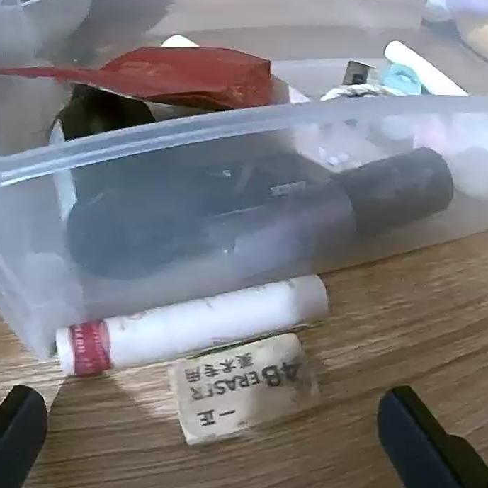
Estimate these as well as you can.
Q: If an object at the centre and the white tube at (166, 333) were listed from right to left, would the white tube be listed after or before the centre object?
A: After.
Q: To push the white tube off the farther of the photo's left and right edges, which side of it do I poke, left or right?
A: Left.
